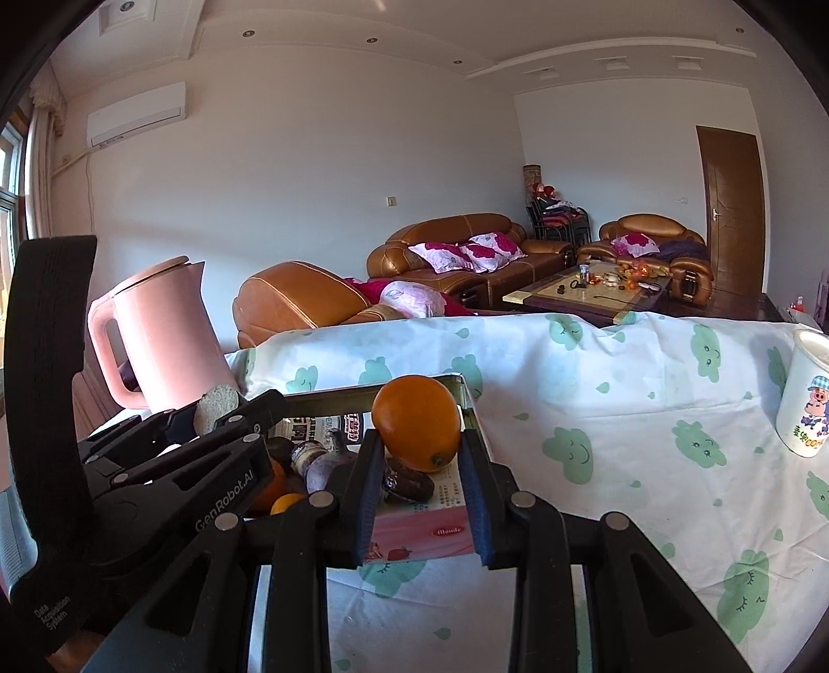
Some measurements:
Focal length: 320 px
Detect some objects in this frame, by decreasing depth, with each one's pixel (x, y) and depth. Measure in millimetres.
1. pink floral pillow: [499, 242], 2897 mm
2. brown leather sofa: [544, 259], 2871 mm
3. pink floral pillow: [634, 245], 2636 mm
4. pink floral pillow: [483, 259], 2579 mm
5. pink floral pillow: [443, 258], 2378 mm
6. wooden coffee table: [600, 305], 1391 mm
7. pink floral pillow: [412, 300], 1381 mm
8. brown leather sofa: [289, 295], 1187 mm
9. pink electric kettle: [174, 354], 303 mm
10. dark brown date: [401, 483], 197 mm
11. pink box: [439, 527], 155 mm

